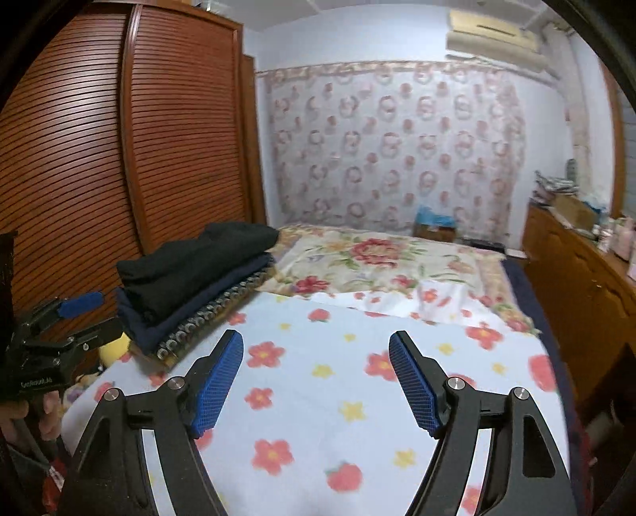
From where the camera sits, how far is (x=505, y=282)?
88.1 centimetres

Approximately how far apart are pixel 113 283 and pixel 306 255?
0.872 meters

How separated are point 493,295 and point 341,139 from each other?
1663 mm

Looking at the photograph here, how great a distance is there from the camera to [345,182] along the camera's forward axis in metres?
2.007

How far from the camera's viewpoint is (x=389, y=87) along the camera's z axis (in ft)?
4.845

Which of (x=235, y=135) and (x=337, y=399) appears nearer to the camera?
(x=337, y=399)

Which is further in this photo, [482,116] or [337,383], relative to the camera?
[482,116]

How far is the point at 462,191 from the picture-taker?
163.5 cm

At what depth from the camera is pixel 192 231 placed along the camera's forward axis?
3.343 ft

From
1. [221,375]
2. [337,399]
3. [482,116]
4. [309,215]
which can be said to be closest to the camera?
[221,375]

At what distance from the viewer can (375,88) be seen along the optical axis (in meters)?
1.522

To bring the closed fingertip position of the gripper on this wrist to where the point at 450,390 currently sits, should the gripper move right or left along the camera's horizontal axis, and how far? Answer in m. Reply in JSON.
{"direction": "right", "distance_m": 0.044}

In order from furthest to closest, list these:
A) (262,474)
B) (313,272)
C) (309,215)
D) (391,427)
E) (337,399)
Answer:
(309,215) → (313,272) → (337,399) → (391,427) → (262,474)

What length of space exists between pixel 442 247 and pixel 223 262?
46.80 inches

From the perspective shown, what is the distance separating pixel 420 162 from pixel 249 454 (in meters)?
2.039

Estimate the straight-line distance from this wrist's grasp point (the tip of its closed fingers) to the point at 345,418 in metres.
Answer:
0.146

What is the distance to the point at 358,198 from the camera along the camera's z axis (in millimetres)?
2030

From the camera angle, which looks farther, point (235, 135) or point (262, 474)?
point (235, 135)

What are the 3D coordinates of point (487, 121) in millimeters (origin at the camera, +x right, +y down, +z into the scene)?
(1313, -1148, 1272)

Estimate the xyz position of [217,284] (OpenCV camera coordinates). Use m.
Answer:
(-0.175, 0.024, 0.406)

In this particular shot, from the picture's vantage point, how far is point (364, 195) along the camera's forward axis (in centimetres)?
199.7

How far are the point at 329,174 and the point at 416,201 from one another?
775mm

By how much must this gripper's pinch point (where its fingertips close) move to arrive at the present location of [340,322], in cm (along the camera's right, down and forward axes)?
(3.2, 3.8, 21.7)

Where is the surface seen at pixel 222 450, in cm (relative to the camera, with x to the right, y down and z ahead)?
(-9.4, 17.8, 18.1)

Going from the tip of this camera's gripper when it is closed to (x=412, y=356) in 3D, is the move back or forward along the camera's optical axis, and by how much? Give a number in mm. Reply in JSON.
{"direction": "back", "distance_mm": 41}

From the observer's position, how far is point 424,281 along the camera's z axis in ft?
2.595

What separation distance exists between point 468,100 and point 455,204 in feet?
2.913
